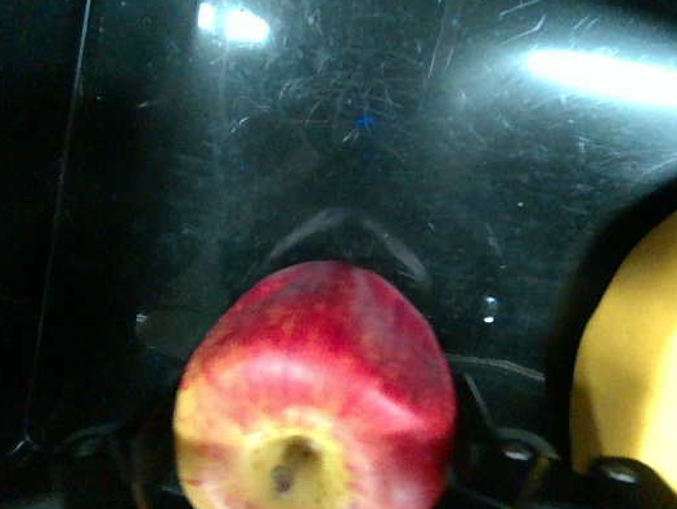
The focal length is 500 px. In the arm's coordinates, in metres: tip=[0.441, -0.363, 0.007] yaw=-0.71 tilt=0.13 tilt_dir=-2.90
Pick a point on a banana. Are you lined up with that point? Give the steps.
Banana: pixel (676, 342)
Going straight down, the gripper lands at: (315, 407)
Offset right in the image ≈ 0.097 m
Offset up in the image ≈ 0.036 m
Image right, in the arm's axes = (cos(yaw), sin(yaw)) = (cos(-0.71), sin(-0.71)) = (0.758, -0.652)
Image up, in the arm's axes = (-sin(yaw), cos(yaw)) = (0.652, 0.758)
Move = offset right × image right + offset up × image up = 0.097 × (0.758, -0.652) + 0.036 × (0.652, 0.758) = (0.097, -0.036) m
Target = tip + move = (0.441, -0.363) + (0.097, -0.036) = (0.538, -0.399) m
Distance to move = √(0.097² + (-0.036)²) = 0.103 m
Lined up (within 0.02 m)? 0.103 ≥ 0.02, so no
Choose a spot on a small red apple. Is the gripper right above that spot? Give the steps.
Small red apple: pixel (318, 401)
Going straight down, the gripper lands at: (315, 407)
Offset right in the image ≈ 0.007 m
Offset up in the image ≈ 0.027 m
Image right, in the arm's axes = (cos(yaw), sin(yaw)) = (cos(-0.71), sin(-0.71)) = (0.758, -0.652)
Image up, in the arm's axes = (-sin(yaw), cos(yaw)) = (0.652, 0.758)
Move = offset right × image right + offset up × image up = 0.007 × (0.758, -0.652) + 0.027 × (0.652, 0.758) = (0.023, 0.016) m
Target = tip + move = (0.441, -0.363) + (0.023, 0.016) = (0.464, -0.347) m
Distance to move = √(0.023² + 0.016²) = 0.028 m
Lined up (within 0.02 m)? 0.028 ≥ 0.02, so no
